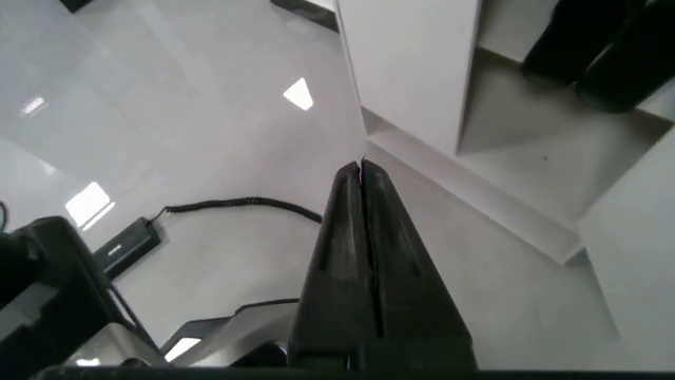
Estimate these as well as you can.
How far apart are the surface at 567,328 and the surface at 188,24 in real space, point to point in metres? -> ~1.687 metres
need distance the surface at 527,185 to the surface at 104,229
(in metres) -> ~1.216 metres
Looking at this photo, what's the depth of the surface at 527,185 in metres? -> ~0.698 metres
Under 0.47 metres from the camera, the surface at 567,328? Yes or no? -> No
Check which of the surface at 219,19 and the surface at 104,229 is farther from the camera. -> The surface at 219,19
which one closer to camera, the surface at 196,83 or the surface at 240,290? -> The surface at 240,290
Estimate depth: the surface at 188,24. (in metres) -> ~1.483 metres
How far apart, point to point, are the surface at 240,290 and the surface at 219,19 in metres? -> ~1.147 metres
